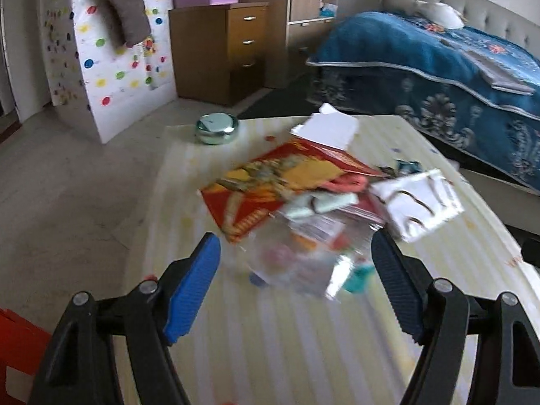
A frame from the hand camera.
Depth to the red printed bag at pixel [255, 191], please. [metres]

0.212 m, roughly.

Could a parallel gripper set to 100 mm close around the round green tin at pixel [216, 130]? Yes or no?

Yes.

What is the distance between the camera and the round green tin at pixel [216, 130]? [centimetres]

It's 33.6 cm away.

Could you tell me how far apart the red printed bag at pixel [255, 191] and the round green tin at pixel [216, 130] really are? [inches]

Approximately 6.4 in.

